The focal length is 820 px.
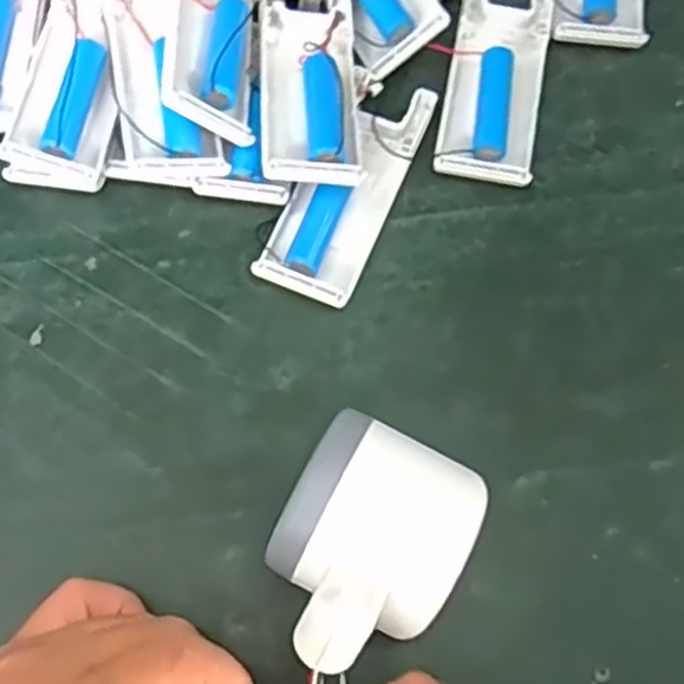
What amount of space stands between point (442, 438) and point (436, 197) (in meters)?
0.103

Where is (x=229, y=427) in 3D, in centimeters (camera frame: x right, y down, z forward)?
(-4.2, 3.2, 30.6)

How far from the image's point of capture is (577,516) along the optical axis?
0.306 meters

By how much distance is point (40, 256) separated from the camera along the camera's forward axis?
0.325 meters

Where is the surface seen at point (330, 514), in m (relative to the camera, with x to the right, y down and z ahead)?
(-0.004, 0.051, 0.244)

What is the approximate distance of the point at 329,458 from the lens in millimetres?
249

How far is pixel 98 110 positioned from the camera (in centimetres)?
33.1

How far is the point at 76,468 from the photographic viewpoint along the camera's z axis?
300 mm

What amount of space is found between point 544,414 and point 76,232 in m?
0.200

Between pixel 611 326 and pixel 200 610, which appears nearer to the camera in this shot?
pixel 200 610

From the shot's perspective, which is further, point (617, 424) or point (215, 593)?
point (617, 424)

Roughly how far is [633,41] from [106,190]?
0.238 m

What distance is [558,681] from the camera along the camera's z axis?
0.287m

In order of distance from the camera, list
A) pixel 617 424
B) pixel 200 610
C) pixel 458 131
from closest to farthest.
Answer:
pixel 200 610, pixel 617 424, pixel 458 131

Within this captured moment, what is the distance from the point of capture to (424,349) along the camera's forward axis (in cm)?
32.5

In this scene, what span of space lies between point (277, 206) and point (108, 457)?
0.121m

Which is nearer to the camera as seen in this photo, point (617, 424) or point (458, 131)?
point (617, 424)

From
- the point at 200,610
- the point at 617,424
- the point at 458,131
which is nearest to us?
the point at 200,610

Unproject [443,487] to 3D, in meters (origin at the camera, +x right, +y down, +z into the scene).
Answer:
(0.031, 0.045, 0.257)

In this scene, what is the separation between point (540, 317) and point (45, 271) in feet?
0.655

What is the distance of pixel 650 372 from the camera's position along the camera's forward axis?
32.7 centimetres

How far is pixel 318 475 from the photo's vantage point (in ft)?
0.812

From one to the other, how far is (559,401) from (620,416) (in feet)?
0.077
